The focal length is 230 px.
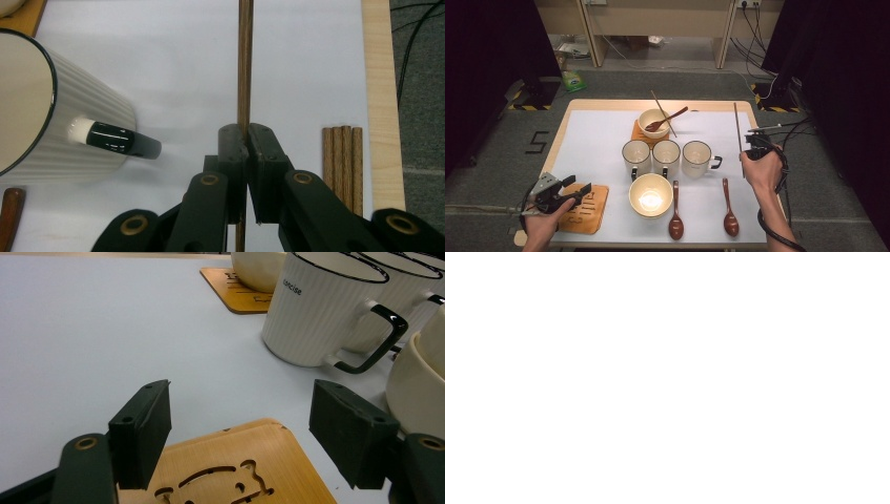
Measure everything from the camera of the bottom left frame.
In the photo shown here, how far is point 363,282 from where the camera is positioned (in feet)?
0.56

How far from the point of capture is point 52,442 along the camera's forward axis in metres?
0.14

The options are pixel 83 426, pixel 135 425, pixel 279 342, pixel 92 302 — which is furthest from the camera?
pixel 92 302

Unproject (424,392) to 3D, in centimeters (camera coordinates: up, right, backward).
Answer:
(-1.0, 14.7, -16.3)

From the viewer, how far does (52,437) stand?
0.15 metres

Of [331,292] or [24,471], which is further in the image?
[331,292]

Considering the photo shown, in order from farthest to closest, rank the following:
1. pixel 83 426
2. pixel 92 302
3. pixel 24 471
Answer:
pixel 92 302 → pixel 83 426 → pixel 24 471

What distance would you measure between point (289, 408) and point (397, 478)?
134 millimetres

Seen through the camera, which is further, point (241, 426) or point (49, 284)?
point (49, 284)

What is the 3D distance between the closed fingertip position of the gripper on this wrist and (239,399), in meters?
0.08

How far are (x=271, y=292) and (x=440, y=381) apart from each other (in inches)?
9.66

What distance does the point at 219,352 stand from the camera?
235 mm

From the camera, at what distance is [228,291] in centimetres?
32.8

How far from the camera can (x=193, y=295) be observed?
310 mm

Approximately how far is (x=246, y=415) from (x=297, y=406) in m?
0.05

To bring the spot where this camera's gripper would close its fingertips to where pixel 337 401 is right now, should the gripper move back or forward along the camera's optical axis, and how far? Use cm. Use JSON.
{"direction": "back", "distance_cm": 3.0}

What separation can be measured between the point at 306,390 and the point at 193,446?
12.5 centimetres

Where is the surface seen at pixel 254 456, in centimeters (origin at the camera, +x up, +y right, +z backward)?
(-5.1, 2.1, -15.0)

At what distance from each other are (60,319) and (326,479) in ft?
0.91

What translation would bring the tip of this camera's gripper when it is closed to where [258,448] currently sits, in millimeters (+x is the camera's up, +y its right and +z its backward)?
(-40, 15, -40)

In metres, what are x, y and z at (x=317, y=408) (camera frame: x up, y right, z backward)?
(-0.013, 0.041, -0.098)

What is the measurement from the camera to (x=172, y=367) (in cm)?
20.7

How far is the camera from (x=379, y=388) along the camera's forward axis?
24.1 cm

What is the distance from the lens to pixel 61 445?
0.468ft

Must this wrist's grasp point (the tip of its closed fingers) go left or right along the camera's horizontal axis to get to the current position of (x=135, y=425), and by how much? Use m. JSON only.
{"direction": "left", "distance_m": 0.035}

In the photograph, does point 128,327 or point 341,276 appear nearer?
point 341,276

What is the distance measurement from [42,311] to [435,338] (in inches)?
13.60
